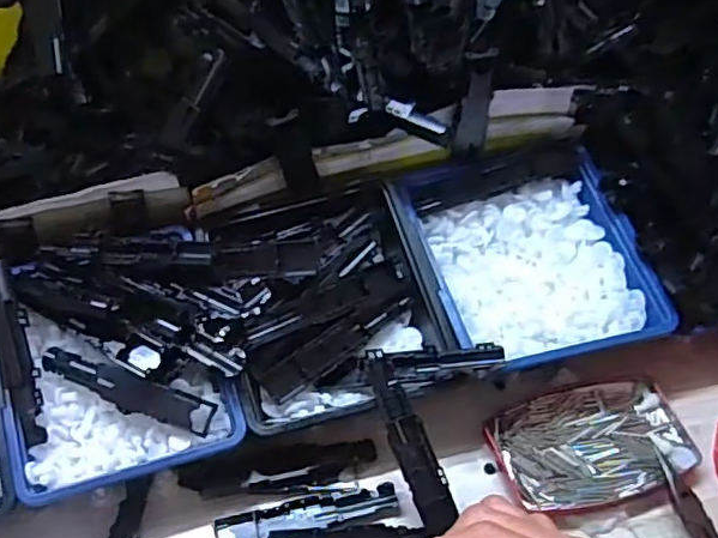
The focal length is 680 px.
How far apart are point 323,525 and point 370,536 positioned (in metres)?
0.033

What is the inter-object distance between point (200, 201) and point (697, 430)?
1.212 feet

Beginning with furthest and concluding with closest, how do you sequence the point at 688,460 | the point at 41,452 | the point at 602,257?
the point at 602,257, the point at 688,460, the point at 41,452

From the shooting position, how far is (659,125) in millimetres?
522

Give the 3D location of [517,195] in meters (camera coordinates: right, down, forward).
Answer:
(0.113, -0.049, 0.523)

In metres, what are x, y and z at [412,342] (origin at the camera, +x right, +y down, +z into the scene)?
(0.035, 0.052, 0.466)

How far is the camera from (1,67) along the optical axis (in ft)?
1.952

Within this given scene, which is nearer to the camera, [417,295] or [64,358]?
[64,358]

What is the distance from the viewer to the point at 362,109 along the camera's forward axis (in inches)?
18.17

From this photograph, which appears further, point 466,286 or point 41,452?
point 466,286

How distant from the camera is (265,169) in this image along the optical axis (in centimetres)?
47.9

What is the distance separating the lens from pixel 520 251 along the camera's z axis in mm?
511

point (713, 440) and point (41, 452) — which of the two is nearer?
point (41, 452)

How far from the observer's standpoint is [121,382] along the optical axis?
16.23 inches

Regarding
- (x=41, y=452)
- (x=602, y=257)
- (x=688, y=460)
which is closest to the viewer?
(x=41, y=452)

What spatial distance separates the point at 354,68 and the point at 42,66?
23.6cm

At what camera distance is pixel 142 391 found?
0.409 m

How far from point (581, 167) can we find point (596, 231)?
0.052m

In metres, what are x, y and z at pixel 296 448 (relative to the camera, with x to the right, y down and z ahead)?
(-0.043, 0.122, 0.443)

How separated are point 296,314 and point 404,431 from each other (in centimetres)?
10.3

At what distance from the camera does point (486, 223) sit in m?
0.516

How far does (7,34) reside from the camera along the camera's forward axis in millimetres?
586

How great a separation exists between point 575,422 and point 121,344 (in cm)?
30.5
